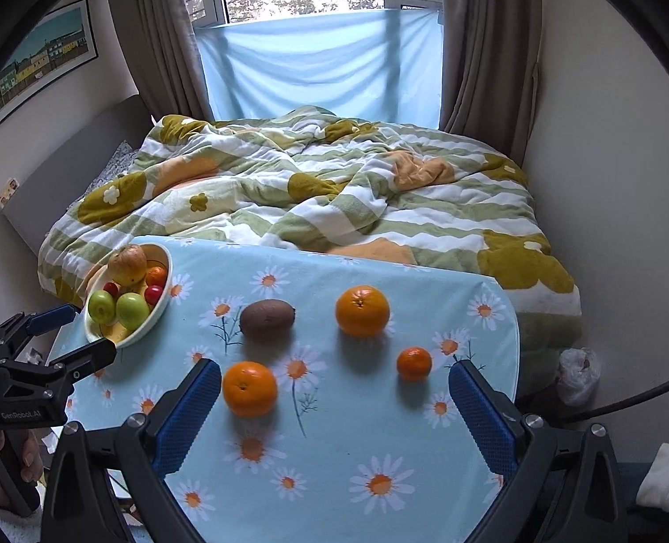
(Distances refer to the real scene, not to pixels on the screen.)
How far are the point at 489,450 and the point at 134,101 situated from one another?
1.966 meters

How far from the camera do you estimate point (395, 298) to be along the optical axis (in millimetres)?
335

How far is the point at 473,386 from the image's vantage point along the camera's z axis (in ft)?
0.284

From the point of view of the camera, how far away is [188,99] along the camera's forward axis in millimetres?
1159

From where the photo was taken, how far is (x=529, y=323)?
0.404 meters

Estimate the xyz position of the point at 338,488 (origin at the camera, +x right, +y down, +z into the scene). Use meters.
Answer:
(0.004, 0.209, 0.201)

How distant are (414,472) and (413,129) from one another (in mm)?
1216

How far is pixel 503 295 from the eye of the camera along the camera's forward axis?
1.046ft

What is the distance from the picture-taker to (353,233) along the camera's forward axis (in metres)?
0.655

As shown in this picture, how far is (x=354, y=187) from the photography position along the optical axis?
2.300 ft

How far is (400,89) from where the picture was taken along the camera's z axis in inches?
45.54

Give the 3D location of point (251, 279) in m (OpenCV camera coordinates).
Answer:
(-0.116, 0.010, 0.370)

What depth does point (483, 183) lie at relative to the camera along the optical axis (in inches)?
30.26

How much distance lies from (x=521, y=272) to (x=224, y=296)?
528mm

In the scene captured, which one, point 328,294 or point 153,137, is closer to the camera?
point 328,294

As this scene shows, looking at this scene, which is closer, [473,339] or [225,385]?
[225,385]

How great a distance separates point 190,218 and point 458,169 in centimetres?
88.2

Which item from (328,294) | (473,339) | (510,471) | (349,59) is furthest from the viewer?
(349,59)

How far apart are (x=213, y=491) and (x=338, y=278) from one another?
0.307m

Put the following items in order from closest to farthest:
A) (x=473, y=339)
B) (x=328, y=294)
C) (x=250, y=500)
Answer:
(x=250, y=500)
(x=473, y=339)
(x=328, y=294)

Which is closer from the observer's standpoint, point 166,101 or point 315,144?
point 315,144

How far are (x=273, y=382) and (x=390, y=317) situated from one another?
0.156 metres

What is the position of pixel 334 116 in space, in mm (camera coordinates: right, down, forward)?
(-1, -725, 1125)
